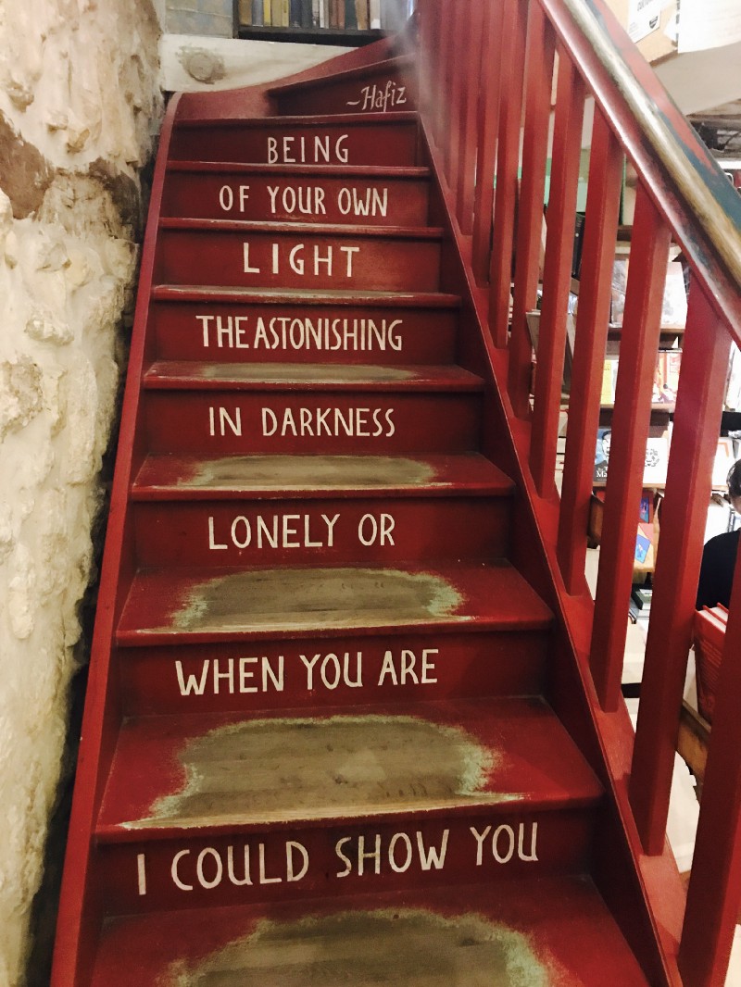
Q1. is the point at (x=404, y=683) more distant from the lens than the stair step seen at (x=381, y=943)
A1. Yep

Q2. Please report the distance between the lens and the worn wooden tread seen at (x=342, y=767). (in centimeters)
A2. Estimated at 132.6 centimeters.

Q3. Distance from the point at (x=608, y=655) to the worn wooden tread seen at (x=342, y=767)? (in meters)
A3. They're about 0.424 meters apart.

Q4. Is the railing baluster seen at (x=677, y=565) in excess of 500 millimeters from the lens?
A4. Yep

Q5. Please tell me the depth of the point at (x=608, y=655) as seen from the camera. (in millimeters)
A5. It's 1323 millimeters away.

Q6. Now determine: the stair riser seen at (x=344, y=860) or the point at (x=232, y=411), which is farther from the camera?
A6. My answer is the point at (x=232, y=411).

